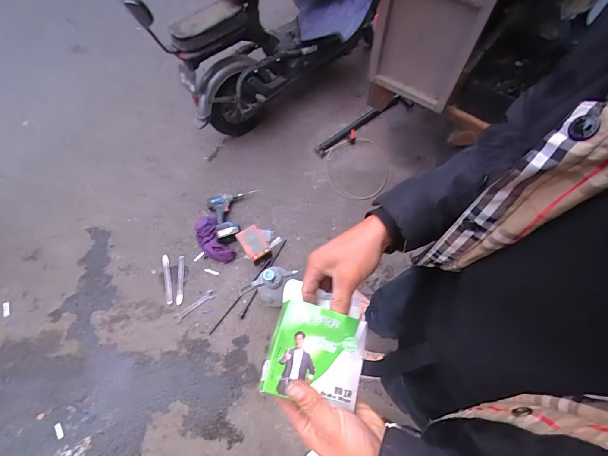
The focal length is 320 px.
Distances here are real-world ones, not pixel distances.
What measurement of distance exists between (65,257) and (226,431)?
1.078 meters

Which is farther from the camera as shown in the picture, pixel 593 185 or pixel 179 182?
pixel 179 182

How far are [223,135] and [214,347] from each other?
1.070 metres

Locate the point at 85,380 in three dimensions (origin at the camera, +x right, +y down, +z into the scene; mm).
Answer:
(-892, 621, 1299)

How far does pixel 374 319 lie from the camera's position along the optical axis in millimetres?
1089

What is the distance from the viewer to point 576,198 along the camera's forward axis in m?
0.206

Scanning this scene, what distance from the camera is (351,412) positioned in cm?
34.6

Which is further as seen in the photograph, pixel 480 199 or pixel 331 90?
pixel 331 90

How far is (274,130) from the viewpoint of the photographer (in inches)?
68.02

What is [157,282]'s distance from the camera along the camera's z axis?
1446mm

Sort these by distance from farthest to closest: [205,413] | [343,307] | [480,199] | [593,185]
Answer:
1. [205,413]
2. [343,307]
3. [480,199]
4. [593,185]

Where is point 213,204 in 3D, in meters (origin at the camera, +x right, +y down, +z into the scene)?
(-0.441, -0.113, 1.554)

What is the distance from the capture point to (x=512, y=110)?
370mm

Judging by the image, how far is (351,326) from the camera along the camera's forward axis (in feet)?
1.260

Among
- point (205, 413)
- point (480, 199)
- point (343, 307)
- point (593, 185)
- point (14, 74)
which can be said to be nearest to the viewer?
point (593, 185)

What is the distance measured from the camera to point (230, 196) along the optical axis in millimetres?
1588

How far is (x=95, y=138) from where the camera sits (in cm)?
161.3

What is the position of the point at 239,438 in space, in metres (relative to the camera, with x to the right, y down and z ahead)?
(-0.248, 0.818, 1.235)

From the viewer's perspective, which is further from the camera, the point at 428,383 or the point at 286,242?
the point at 286,242

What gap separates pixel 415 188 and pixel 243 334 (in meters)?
1.171

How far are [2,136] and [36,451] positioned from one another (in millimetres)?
1341

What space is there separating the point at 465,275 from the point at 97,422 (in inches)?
59.35

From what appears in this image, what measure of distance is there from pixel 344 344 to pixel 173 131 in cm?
165.8
